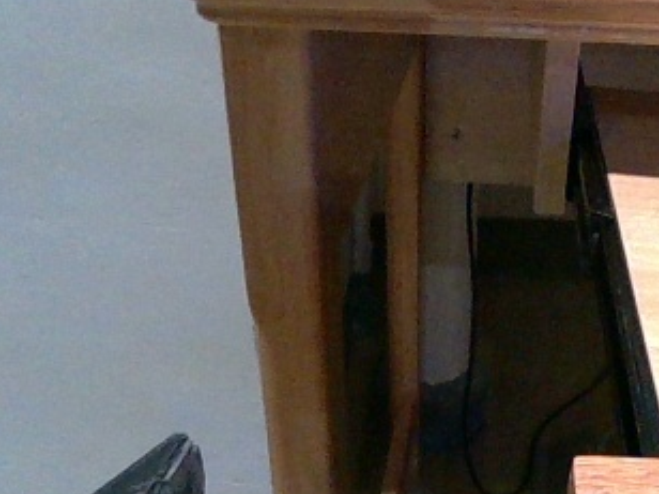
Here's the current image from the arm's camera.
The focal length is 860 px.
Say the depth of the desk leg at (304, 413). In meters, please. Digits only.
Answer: 0.453
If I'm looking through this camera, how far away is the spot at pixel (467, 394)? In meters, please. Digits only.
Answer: 1.088
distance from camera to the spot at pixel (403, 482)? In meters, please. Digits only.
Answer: 1.005
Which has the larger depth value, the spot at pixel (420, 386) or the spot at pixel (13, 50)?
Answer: spot at pixel (420, 386)
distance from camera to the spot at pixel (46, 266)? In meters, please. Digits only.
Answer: 0.783
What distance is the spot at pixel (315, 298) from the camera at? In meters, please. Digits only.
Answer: 0.419
